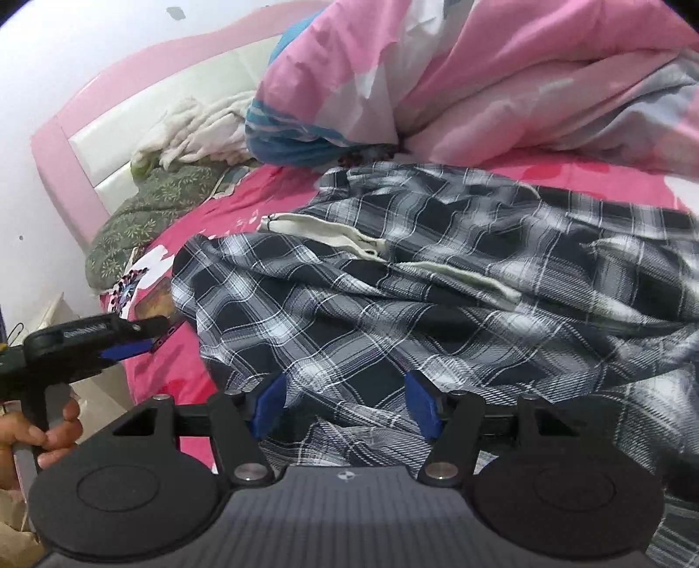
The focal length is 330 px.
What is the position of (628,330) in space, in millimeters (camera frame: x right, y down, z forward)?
(142, 15, 120)

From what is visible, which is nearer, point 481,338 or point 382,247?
point 481,338

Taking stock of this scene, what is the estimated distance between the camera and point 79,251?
0.771 metres

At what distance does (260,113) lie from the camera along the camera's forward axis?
40.4 centimetres

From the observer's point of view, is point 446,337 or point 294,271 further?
point 294,271

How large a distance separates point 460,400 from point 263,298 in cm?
20.7

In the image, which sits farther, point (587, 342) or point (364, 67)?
point (364, 67)

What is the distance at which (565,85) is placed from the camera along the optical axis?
0.783 feet

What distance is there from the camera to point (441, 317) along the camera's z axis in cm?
17.8

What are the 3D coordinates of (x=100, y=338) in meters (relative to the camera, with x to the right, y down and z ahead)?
(-0.181, 0.027, 0.189)

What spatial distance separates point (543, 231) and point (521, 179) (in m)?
0.181

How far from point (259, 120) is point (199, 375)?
36.4cm

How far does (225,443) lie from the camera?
69 mm

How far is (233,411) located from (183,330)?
0.895 ft

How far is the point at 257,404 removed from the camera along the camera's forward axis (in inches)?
3.76

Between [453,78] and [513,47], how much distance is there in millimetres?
83

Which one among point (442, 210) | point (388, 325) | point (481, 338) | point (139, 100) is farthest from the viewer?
point (139, 100)

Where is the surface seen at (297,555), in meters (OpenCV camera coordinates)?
(-0.008, 0.040, 0.040)

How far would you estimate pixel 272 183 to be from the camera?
1.945 ft

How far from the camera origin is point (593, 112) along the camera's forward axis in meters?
0.244

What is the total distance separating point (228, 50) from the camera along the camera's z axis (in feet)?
2.767

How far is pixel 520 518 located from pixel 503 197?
0.272m

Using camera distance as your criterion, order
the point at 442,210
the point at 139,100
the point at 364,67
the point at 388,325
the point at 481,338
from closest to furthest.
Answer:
the point at 481,338 → the point at 388,325 → the point at 442,210 → the point at 364,67 → the point at 139,100
